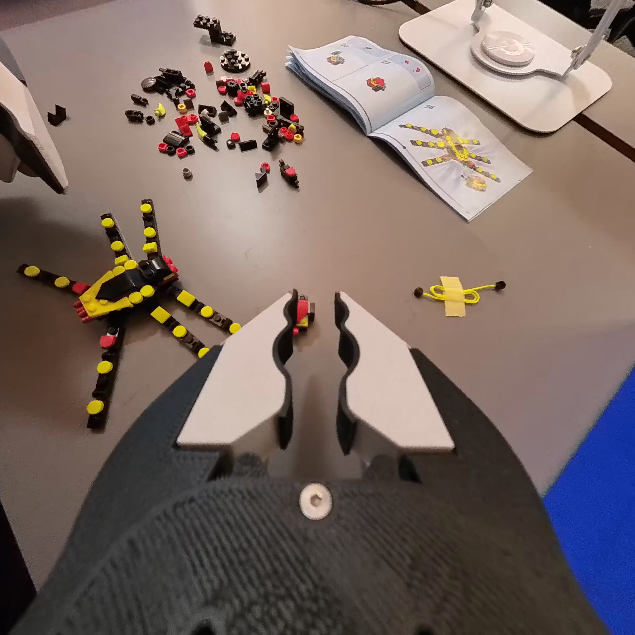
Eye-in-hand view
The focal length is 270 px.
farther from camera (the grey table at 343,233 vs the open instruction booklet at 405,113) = The open instruction booklet
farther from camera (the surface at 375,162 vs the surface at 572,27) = The surface at 572,27
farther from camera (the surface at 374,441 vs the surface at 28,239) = The surface at 28,239
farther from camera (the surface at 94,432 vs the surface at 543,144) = The surface at 543,144
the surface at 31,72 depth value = 27 cm
